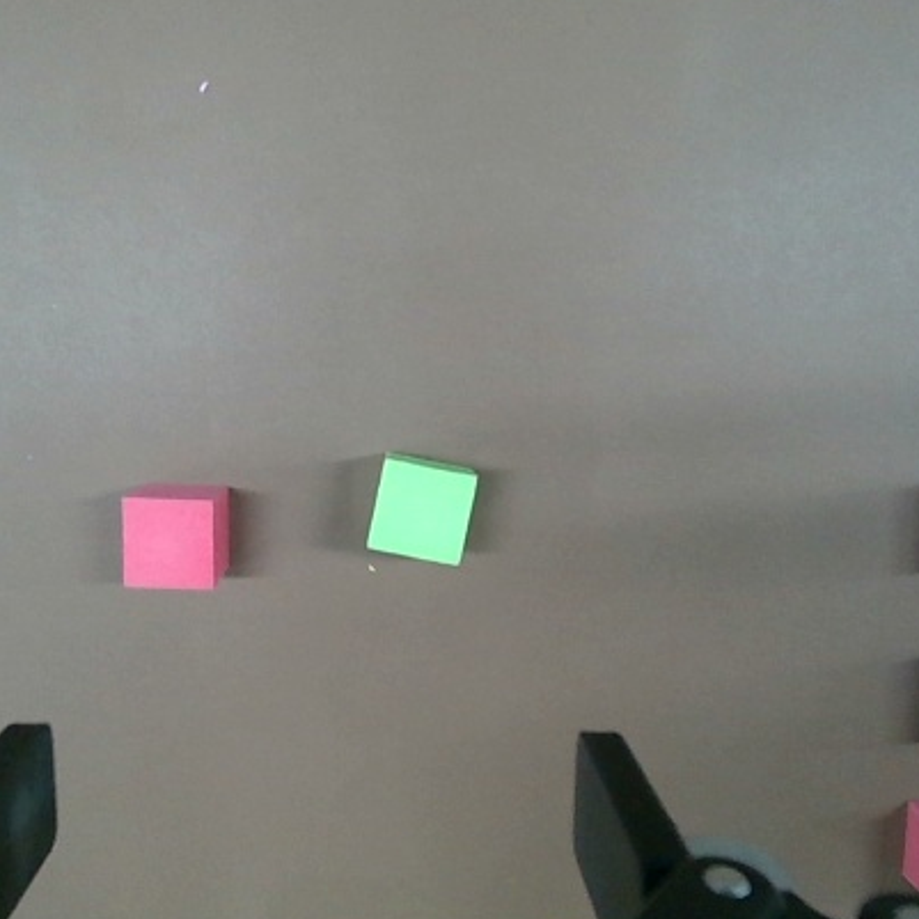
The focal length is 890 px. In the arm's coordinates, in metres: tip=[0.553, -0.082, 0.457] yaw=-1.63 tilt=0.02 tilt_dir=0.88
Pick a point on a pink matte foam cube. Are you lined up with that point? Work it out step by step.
Pink matte foam cube: pixel (173, 525)
Where the gripper would land: (368, 480)
Error right in the image ≈ -0.125 m
Error up in the image ≈ -0.018 m
Image right, in the arm's axes = (cos(yaw), sin(yaw)) = (cos(-1.63), sin(-1.63)) = (-0.059, -0.998)
Image up, in the arm's axes = (-sin(yaw), cos(yaw)) = (0.998, -0.059)
Move = error right × image right + error up × image up = -0.125 × (-0.059, -0.998) + (-0.018) × (0.998, -0.059) = (-0.011, 0.126) m
Target = tip + move = (0.553, -0.082) + (-0.011, 0.126) = (0.542, 0.044) m
Length of the move = √((-0.011)² + 0.126²) = 0.126 m
Lined up (within 0.02 m)? 0.126 ≥ 0.02, so no
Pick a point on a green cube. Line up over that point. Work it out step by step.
Green cube: pixel (422, 503)
Where the gripper would land: (368, 480)
Error right in the image ≈ 0.035 m
Error up in the image ≈ -0.007 m
Image right, in the arm's axes = (cos(yaw), sin(yaw)) = (cos(-1.63), sin(-1.63)) = (-0.059, -0.998)
Image up, in the arm's axes = (-sin(yaw), cos(yaw)) = (0.998, -0.059)
Move = error right × image right + error up × image up = 0.035 × (-0.059, -0.998) + (-0.007) × (0.998, -0.059) = (-0.009, -0.035) m
Target = tip + move = (0.553, -0.082) + (-0.009, -0.035) = (0.544, -0.117) m
Length of the move = √((-0.009)² + (-0.035)²) = 0.036 m
Already lined up (within 0.02 m)? 0.036 ≥ 0.02, so no
